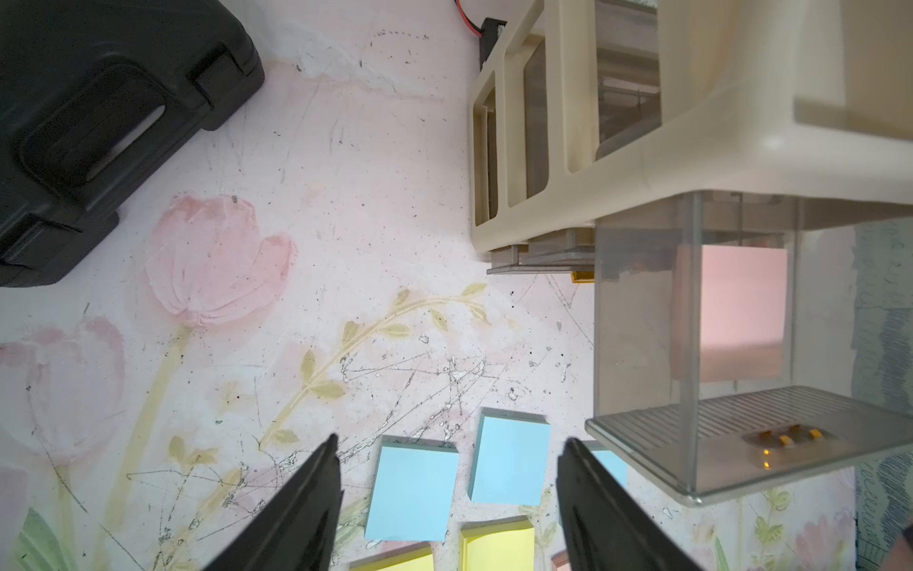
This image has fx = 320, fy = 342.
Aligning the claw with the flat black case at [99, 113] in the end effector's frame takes 247 millimeters left and 83 millimeters up.
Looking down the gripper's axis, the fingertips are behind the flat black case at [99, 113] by 187 millimeters.
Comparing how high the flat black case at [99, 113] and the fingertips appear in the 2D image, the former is higher.
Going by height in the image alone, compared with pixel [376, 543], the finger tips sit higher.
